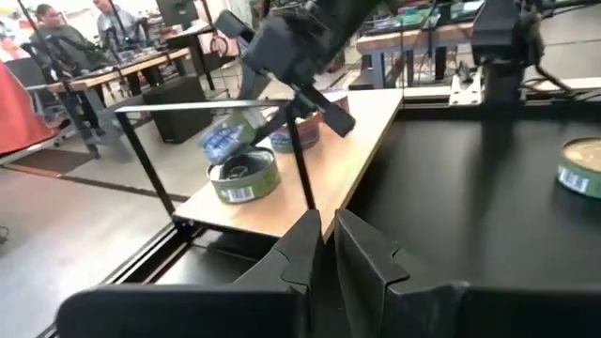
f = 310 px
Query: Tell the distance of the fingers tips to the green-sided tin at pixel (578, 169). (in centimeters) Number only.
Result: 35
